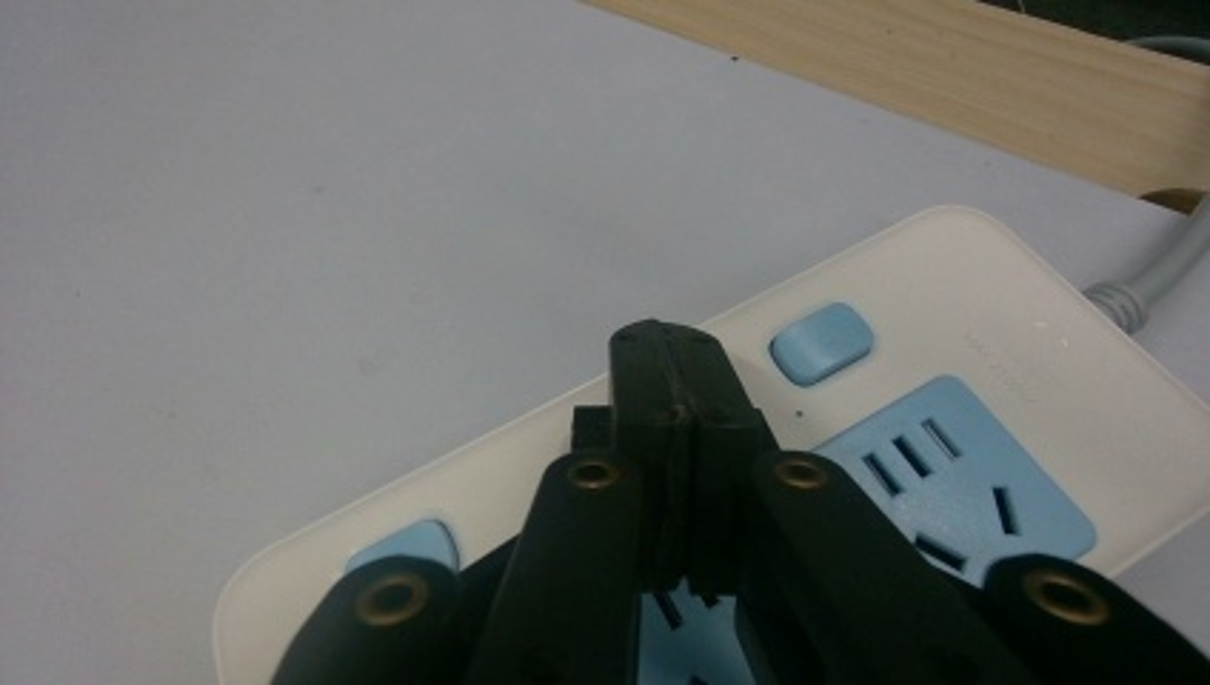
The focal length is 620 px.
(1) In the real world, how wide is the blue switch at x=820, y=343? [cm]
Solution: 1.2cm
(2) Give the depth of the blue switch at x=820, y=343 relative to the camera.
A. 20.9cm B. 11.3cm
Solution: B
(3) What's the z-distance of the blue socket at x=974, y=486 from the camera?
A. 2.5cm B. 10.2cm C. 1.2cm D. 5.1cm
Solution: B
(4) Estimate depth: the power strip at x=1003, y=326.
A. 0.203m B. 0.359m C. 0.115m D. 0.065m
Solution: C
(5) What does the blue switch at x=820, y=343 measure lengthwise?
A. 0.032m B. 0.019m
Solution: B
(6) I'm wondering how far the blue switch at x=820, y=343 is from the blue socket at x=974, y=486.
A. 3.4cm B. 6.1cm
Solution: A
